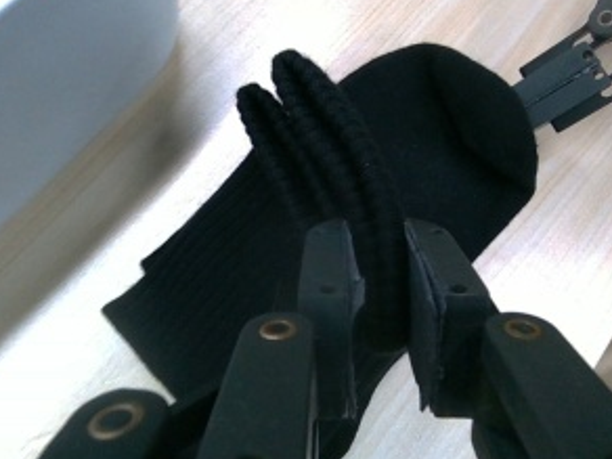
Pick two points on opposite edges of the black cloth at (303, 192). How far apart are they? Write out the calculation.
Real span: about 13.8 cm
Edges: (145, 270), (512, 91)
Span in pixels = sqrt((512 - 145)^2 + (270 - 91)^2) = 408 px
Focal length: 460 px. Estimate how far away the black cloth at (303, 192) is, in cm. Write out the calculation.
Depth = focal length * real span / span in pixels = 460 * 13.8 / 408 = 15.6 cm
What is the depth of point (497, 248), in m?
0.182
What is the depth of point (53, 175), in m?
0.142
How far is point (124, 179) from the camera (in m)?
0.153
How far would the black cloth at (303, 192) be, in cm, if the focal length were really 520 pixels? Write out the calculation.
Depth = focal length * real span / span in pixels = 520 * 13.8 / 408 = 17.6 cm
